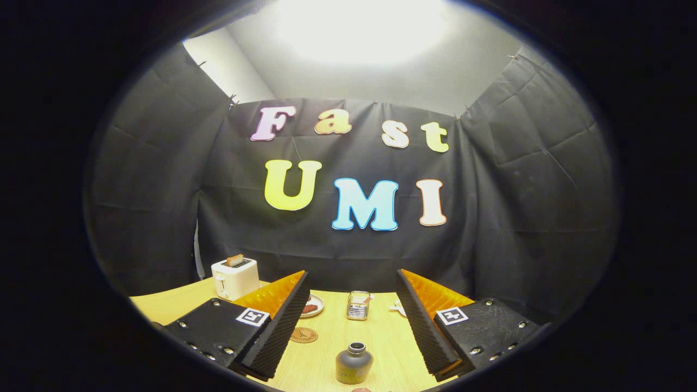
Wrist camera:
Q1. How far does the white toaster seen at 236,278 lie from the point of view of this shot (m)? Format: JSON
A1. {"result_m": 0.470}

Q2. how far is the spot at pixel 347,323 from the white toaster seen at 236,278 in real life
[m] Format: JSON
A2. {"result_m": 0.415}

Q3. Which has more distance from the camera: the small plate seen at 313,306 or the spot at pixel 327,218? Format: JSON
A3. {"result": "spot at pixel 327,218"}

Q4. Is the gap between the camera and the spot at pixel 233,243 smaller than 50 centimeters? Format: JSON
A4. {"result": false}

